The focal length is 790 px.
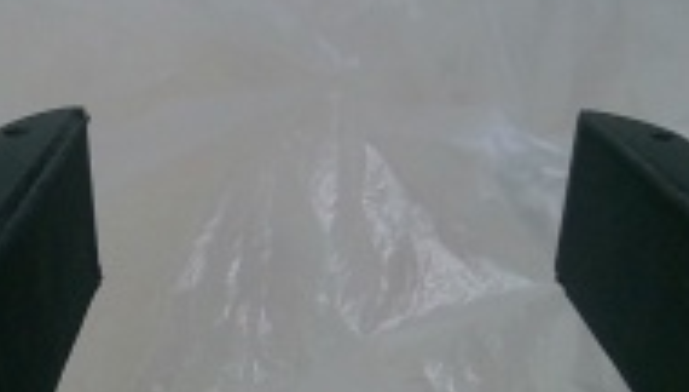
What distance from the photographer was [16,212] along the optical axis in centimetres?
7.9

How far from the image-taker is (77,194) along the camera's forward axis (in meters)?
0.095

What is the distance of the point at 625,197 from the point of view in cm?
10.0

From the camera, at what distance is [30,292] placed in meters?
0.081

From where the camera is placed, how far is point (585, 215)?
4.30 inches

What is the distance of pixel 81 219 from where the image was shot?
0.096m

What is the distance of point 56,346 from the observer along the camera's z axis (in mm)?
88
